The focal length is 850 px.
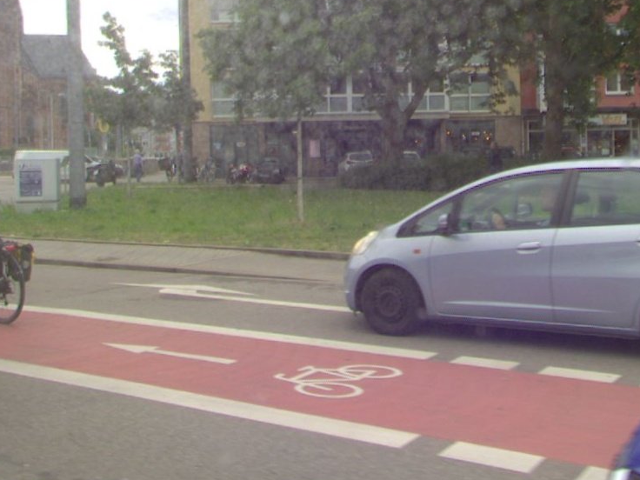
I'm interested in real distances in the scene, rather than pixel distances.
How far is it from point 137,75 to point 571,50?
15270 millimetres

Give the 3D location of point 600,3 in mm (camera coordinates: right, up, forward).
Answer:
(11211, 9016, 32984)

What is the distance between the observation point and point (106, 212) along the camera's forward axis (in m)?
22.5

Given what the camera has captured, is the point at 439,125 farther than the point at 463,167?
Yes

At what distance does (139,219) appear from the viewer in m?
21.2

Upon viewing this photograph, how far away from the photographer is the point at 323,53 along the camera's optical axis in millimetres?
17365

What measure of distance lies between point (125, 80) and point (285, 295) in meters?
19.3

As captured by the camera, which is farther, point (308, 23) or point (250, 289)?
point (308, 23)

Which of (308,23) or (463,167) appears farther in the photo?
(463,167)

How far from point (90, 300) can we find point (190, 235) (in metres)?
6.73

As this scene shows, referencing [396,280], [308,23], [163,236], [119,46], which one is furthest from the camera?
[119,46]

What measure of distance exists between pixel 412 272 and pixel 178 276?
206 inches

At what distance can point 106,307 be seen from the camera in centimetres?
937

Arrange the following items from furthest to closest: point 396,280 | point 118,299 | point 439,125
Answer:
point 439,125 > point 118,299 > point 396,280

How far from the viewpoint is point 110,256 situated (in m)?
13.9

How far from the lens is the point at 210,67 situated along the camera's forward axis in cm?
4160

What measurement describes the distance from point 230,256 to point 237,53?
26853 mm

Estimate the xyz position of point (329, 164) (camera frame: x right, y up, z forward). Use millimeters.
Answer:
(547, 4344, 50690)

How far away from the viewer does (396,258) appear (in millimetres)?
7395

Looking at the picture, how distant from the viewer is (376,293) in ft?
24.8

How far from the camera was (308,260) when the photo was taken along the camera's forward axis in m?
13.1

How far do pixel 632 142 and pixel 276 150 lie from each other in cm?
2132

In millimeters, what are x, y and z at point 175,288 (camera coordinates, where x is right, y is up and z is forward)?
(-1768, -558, 10685)
